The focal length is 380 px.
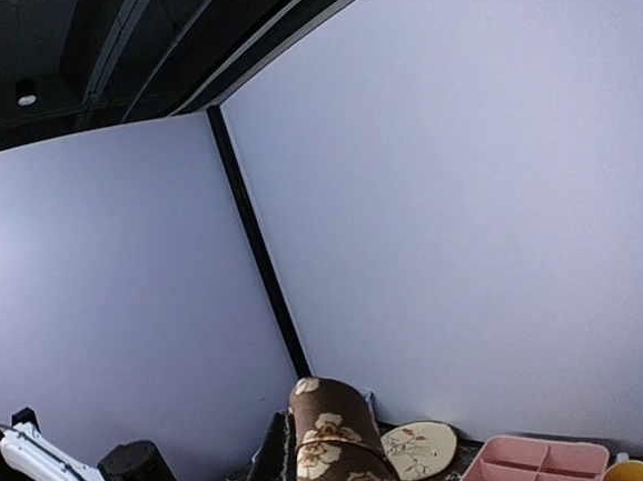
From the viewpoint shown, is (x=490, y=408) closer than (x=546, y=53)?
No

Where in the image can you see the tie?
(337, 439)

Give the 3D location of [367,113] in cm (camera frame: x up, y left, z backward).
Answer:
(24.1, -9.0, -69.6)

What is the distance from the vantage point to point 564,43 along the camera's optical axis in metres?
0.416

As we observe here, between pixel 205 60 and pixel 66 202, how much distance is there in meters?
3.313

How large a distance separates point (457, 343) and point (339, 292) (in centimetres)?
30.9

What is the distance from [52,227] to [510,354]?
0.967 meters

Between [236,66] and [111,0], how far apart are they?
1317mm

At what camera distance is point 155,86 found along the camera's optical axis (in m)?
3.573

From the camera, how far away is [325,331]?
982 millimetres

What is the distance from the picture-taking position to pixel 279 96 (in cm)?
83.9

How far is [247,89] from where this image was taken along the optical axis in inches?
35.74

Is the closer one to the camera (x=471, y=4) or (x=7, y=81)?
(x=471, y=4)

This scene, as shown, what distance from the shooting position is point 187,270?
0.907 m

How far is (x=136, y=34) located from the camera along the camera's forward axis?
2.747m

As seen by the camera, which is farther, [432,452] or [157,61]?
[157,61]

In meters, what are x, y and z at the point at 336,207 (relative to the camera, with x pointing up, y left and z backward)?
(0.072, -0.033, -0.826)

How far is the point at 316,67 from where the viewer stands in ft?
2.427
